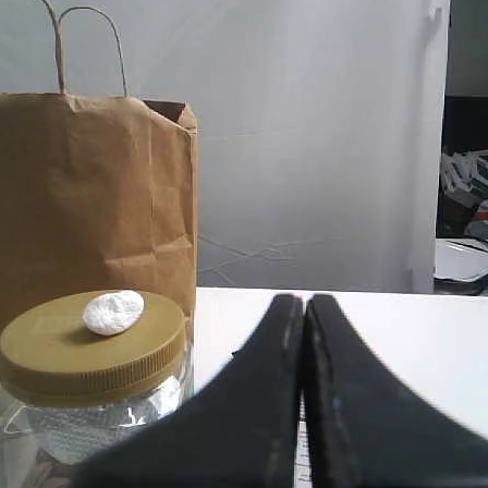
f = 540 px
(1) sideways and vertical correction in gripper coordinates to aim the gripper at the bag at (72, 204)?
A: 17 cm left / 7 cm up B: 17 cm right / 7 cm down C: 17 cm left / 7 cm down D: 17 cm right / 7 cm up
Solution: C
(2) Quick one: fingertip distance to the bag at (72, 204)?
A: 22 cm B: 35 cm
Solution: B
